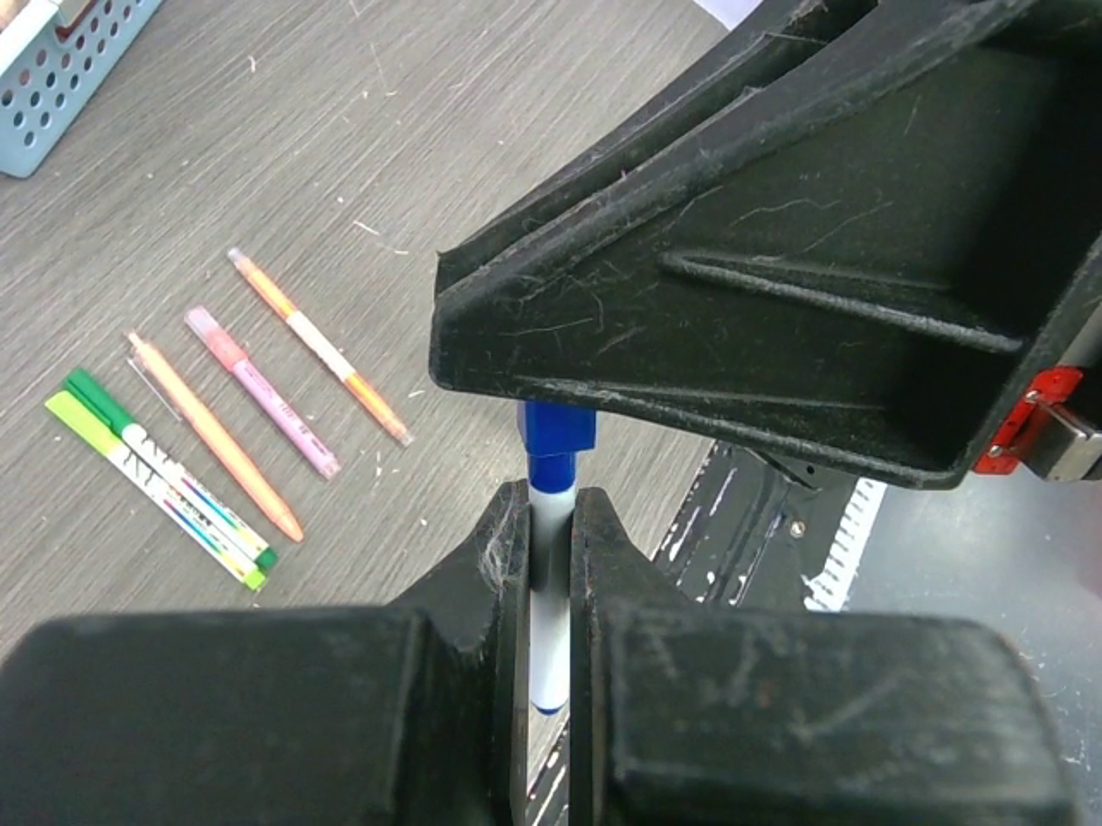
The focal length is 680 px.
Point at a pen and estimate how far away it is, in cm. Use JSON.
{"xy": [200, 420], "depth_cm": 35.2}
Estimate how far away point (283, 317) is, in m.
0.389
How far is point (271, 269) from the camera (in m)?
0.398
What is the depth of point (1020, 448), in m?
0.098
